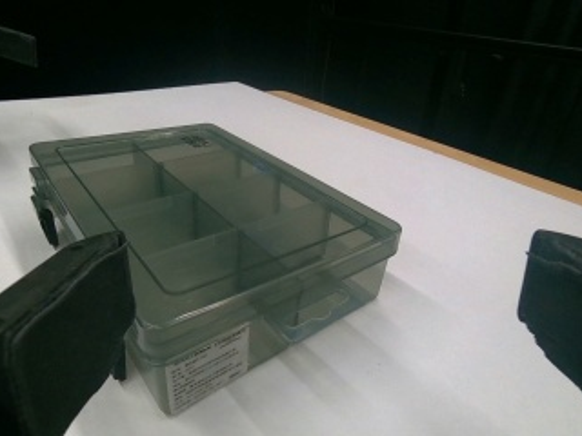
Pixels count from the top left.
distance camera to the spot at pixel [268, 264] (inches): 6
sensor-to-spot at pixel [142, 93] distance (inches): 23
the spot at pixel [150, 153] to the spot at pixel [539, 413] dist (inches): 11
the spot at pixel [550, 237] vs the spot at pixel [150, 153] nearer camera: spot at pixel [550, 237]
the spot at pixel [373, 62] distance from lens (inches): 56
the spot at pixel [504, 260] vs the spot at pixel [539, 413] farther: spot at pixel [504, 260]
